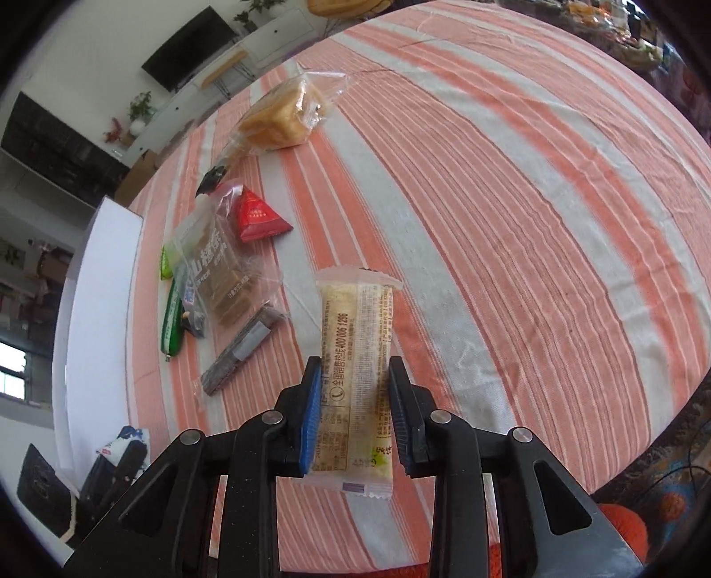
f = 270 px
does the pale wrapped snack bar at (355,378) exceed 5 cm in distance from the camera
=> yes
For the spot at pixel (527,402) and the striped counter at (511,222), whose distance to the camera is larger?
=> The striped counter at (511,222) is more distant.
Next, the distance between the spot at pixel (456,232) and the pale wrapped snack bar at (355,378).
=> Around 10.4 cm, point to point.
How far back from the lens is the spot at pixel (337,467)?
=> I'd estimate 9.2 cm.
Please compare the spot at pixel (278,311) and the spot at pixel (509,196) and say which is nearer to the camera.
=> The spot at pixel (509,196) is in front.
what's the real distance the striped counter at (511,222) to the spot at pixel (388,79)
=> About 22.0 cm.
